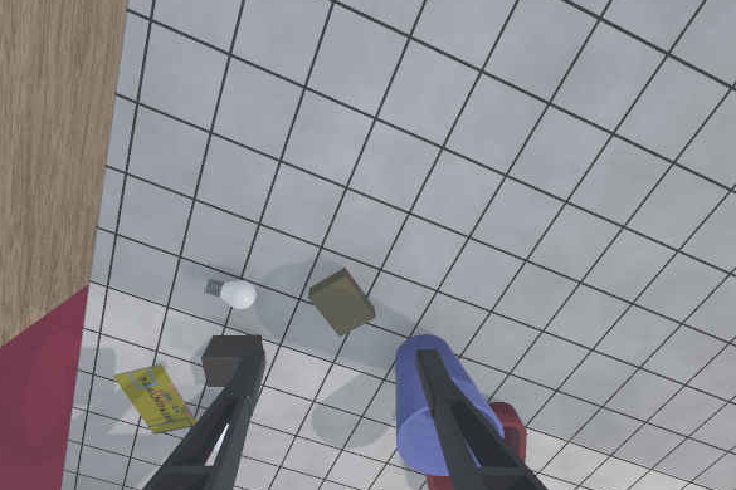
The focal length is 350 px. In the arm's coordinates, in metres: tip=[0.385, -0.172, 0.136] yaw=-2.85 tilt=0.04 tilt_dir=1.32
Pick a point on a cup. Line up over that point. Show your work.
Cup: at (413, 402)
Where the gripper would land: (341, 227)
Gap right in the picture ~ 0.054 m
Gap up in the picture ~ -0.106 m
Picture right, in the arm's axes = (cos(yaw), sin(yaw)) = (cos(-2.85), sin(-2.85)) = (-0.958, -0.287)
Picture up, in the arm's axes = (-sin(yaw), cos(yaw)) = (0.287, -0.958)
Move = gap right * picture right + gap up * picture up = 0.054 * (-0.958, -0.287) + (-0.106) * (0.287, -0.958) = (-0.082, 0.086) m
Goal = tip + move = (0.385, -0.172) + (-0.082, 0.086) = (0.303, -0.086) m
Length of the move = sqrt((-0.082)**2 + 0.086**2) = 0.119 m
Lined up to begin with (within 0.02 m)? 0.119 >= 0.02, so no
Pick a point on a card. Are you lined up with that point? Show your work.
Card: at (156, 398)
Where the gripper would land: (341, 227)
Gap right in the picture ~ -0.189 m
Gap up in the picture ~ -0.192 m
Picture right, in the arm's axes = (cos(yaw), sin(yaw)) = (cos(-2.85), sin(-2.85)) = (-0.958, -0.287)
Picture up, in the arm's axes = (-sin(yaw), cos(yaw)) = (0.287, -0.958)
Move = gap right * picture right + gap up * picture up = -0.189 * (-0.958, -0.287) + (-0.192) * (0.287, -0.958) = (0.126, 0.238) m
Goal = tip + move = (0.385, -0.172) + (0.126, 0.238) = (0.511, 0.066) m
Length of the move = sqrt(0.126**2 + 0.238**2) = 0.269 m
Lined up (within 0.02 m)? 0.269 >= 0.02, so no
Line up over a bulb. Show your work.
Bulb: at (232, 292)
Where the gripper would land: (341, 227)
Gap right in the picture ~ -0.090 m
Gap up in the picture ~ -0.051 m
Picture right, in the arm's axes = (cos(yaw), sin(yaw)) = (cos(-2.85), sin(-2.85)) = (-0.958, -0.287)
Picture up, in the arm's axes = (-sin(yaw), cos(yaw)) = (0.287, -0.958)
Move = gap right * picture right + gap up * picture up = -0.090 * (-0.958, -0.287) + (-0.051) * (0.287, -0.958) = (0.072, 0.075) m
Goal = tip + move = (0.385, -0.172) + (0.072, 0.075) = (0.457, -0.097) m
Length of the move = sqrt(0.072**2 + 0.075**2) = 0.104 m
Lined up to begin with (within 0.02 m)? 0.104 >= 0.02, so no
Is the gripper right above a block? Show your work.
Block: at (341, 302)
Where the gripper would land: (341, 227)
Gap right in the picture ~ 0.001 m
Gap up in the picture ~ -0.060 m
Picture right, in the arm's axes = (cos(yaw), sin(yaw)) = (cos(-2.85), sin(-2.85)) = (-0.958, -0.287)
Picture up, in the arm's axes = (-sin(yaw), cos(yaw)) = (0.287, -0.958)
Move = gap right * picture right + gap up * picture up = 0.001 * (-0.958, -0.287) + (-0.060) * (0.287, -0.958) = (-0.018, 0.057) m
Goal = tip + move = (0.385, -0.172) + (-0.018, 0.057) = (0.367, -0.115) m
Length of the move = sqrt((-0.018)**2 + 0.057**2) = 0.060 m
Lined up (within 0.02 m)? 0.060 >= 0.02, so no
